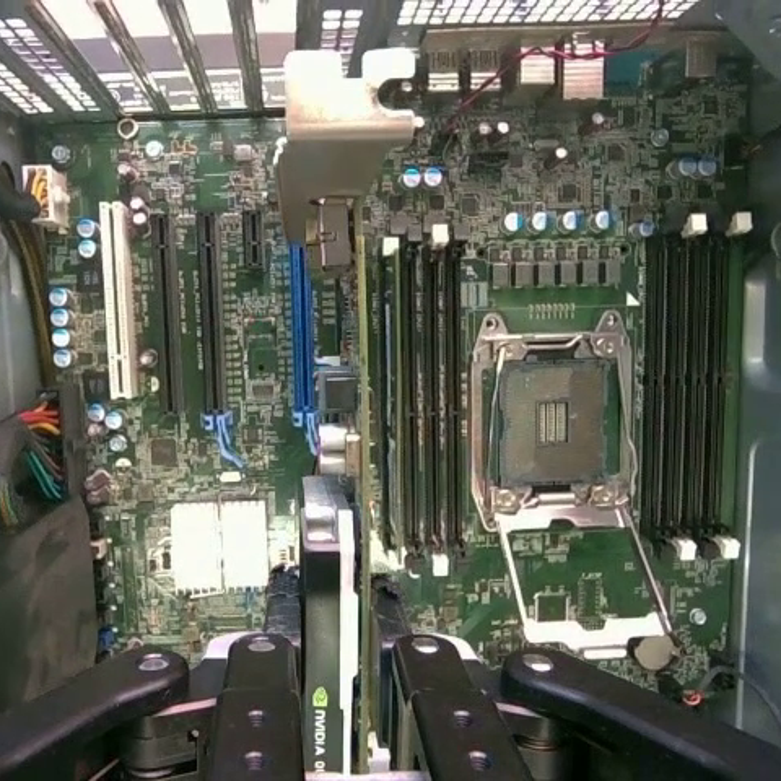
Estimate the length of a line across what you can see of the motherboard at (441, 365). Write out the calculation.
Actual span ~ 31.6 cm
Opposite edges: (55, 355), (737, 373)
Span in the image = sqrt((737 - 55)**2 + (373 - 355)**2) = 682 px
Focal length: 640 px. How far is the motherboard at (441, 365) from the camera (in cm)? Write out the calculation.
Distance = focal length * actual span / span in the image = 640 * 31.6 / 682 = 29.7 cm
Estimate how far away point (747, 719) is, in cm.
30.6
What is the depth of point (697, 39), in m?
0.259
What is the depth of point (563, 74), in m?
0.258
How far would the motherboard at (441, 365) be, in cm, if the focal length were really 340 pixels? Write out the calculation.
Distance = focal length * actual span / span in the image = 340 * 31.6 / 682 = 15.8 cm
